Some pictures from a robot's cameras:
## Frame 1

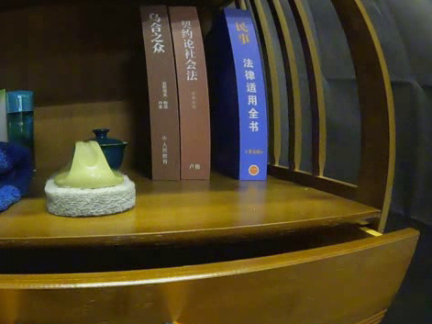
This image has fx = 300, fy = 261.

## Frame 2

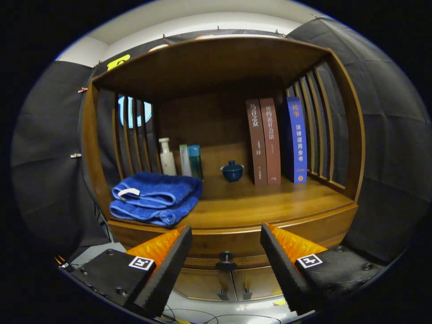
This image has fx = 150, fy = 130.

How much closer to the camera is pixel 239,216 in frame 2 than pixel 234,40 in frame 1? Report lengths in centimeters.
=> 12.9 cm.
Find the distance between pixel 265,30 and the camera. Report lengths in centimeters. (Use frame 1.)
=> 43.0 cm.
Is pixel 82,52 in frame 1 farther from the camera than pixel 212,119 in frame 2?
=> No.
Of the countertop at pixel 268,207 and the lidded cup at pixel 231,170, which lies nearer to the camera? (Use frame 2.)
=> The countertop.
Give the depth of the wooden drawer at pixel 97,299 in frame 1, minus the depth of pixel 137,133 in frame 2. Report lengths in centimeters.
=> -31.0 cm.
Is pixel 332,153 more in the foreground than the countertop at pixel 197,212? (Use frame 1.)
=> No.
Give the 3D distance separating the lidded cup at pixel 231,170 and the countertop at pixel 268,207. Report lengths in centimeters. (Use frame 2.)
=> 18.5 cm.
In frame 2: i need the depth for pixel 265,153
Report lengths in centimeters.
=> 36.9 cm.
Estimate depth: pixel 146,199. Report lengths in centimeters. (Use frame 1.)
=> 25.9 cm.
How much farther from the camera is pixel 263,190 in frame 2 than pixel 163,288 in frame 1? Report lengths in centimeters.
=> 22.9 cm.
